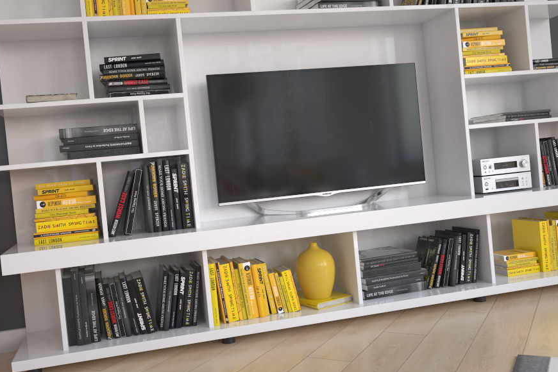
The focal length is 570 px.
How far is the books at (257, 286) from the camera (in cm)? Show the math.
Endpoints: (252, 262), (263, 317)
Actual size ≈ 25.4 cm
Size in pixels = √((263 − 252)² + (317 − 262)²) = 56 px
Depth = focal length × actual size ÷ size in pixels = 570 × 25.4 ÷ 56 = 258.5 cm
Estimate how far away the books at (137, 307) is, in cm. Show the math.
Endpoints: (127, 274), (144, 333)
Actual size ≈ 27.2 cm
Size in pixels = √((144 − 127)² + (333 − 274)²) = 61 px
Depth = focal length × actual size ÷ size in pixels = 570 × 27.2 ÷ 61 = 254.2 cm
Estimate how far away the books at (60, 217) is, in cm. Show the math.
Endpoints: (35, 218), (95, 212)
Actual size ≈ 27.1 cm
Size in pixels = √((95 − 35)² + (218 − 212)²) = 60 px
Depth = focal length × actual size ÷ size in pixels = 570 × 27.1 ÷ 60 = 257.4 cm
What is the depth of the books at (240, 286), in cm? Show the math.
Endpoints: (235, 259), (248, 319)
Actual size ≈ 27.9 cm
Size in pixels = √((248 − 235)² + (319 − 259)²) = 61 px
Depth = focal length × actual size ÷ size in pixels = 570 × 27.9 ÷ 61 = 260.7 cm
